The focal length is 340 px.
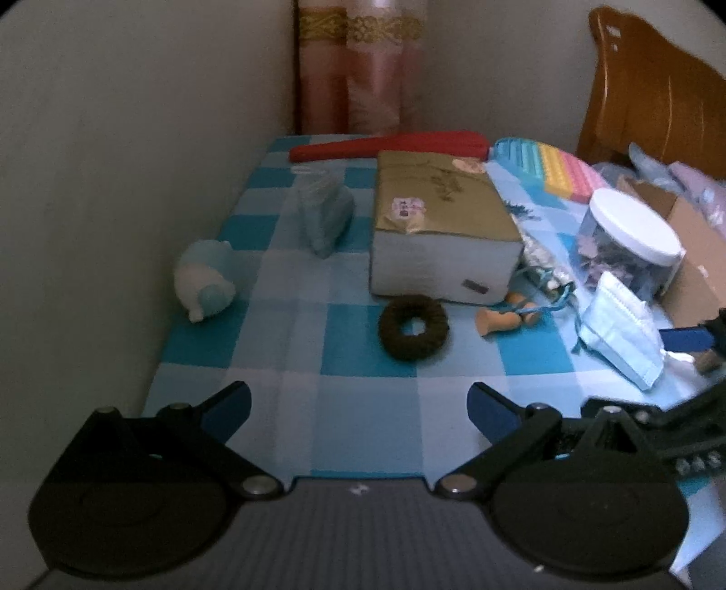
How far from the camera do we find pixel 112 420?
0.07 m

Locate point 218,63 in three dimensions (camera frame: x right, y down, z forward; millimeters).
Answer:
(-124, -210, 223)

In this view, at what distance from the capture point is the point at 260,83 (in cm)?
34.5

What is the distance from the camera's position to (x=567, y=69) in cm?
79.0

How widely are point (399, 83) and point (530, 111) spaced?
0.77m

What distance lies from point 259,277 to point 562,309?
0.23 meters

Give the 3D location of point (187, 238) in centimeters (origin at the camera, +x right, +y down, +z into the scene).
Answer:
(-13.0, -4.8, 22.8)

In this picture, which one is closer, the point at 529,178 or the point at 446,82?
the point at 529,178

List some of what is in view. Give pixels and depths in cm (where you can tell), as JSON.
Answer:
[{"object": "small blue-white plush", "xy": [207, 286], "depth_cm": 18.9}, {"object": "dark brown hair scrunchie", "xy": [413, 327], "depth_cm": 21.2}, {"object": "gold tissue pack", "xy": [435, 218], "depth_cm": 19.2}, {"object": "red folded fan", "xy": [389, 145]}, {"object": "pale blue pouch", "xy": [325, 213], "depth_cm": 24.3}]

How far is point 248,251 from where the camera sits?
26.4cm

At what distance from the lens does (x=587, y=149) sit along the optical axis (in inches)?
34.85

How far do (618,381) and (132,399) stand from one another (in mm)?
311

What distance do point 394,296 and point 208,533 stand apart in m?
0.20

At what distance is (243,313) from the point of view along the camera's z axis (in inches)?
8.55

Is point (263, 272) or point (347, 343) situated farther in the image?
point (263, 272)

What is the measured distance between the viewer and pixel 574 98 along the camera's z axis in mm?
856

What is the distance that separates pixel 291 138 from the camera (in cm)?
45.6
